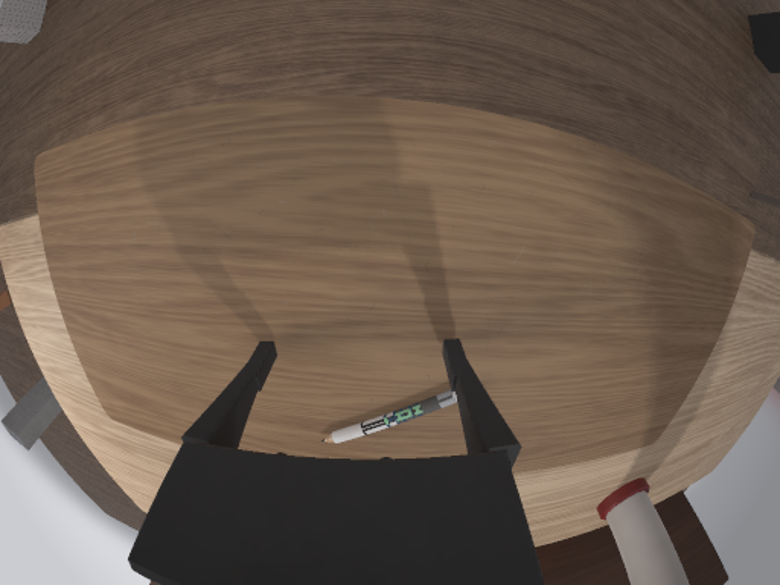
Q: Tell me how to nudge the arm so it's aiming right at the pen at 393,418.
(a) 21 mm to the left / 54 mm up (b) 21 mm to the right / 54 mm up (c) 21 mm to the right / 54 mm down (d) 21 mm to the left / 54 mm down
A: c
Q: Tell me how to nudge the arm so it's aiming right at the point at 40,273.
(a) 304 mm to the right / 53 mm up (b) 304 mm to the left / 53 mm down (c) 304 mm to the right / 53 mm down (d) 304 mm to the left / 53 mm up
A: d
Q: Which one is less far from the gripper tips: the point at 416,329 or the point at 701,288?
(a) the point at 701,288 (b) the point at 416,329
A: b
